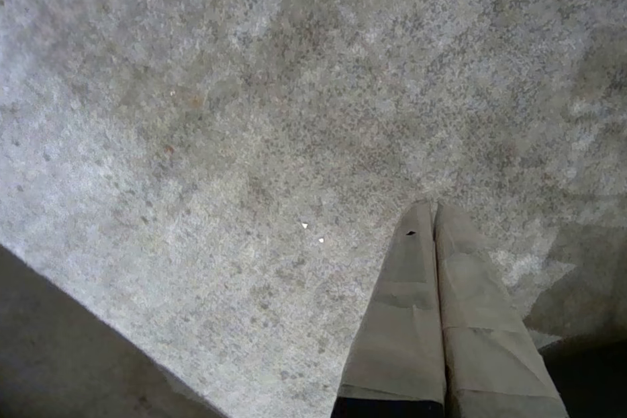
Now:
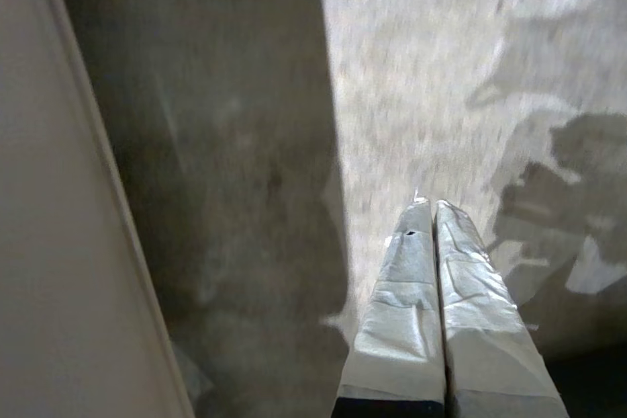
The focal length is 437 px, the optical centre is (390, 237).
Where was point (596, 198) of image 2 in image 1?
[525, 151]
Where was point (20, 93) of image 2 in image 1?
out of view
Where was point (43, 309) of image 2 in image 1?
out of view
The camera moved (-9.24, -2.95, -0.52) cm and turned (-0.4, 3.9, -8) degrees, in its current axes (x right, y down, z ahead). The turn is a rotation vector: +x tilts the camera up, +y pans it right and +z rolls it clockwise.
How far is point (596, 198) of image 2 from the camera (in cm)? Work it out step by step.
Match in image 1: (525, 151)
Lens distortion: small
Without the rotation = (525, 151) rotated by (0.4, -3.9, 8) degrees = (504, 167)
Disparity in x = 504 − 596 = -92 px
Pixels from centre = 504 − 390 = 114 px
Depth = (focal length × move right − pixels from centre × move ahead) / disparity = (437 × (-9.24) − 114 × (-0.52)) / (-92) = (-4037.88 − (-59.28)) / (-92) = -3978.6 / (-92) = 43.2 cm
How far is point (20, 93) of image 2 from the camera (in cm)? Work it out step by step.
Match in image 1: out of view, so can't triangulate
Estimated depth ≈ 21.7 cm
